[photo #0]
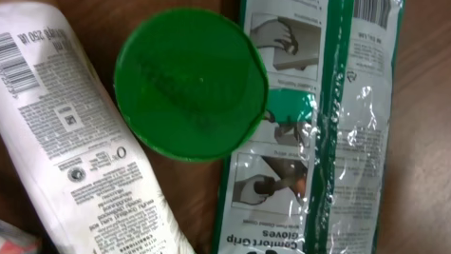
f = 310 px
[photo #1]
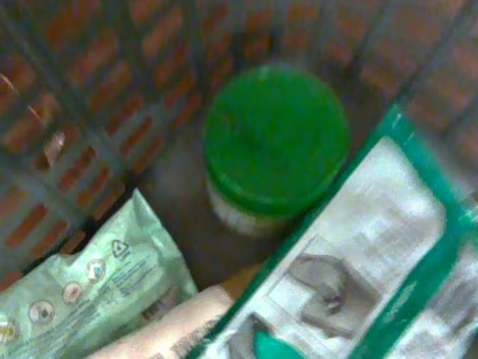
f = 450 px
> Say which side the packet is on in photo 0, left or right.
right
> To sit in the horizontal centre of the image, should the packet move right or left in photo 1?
right
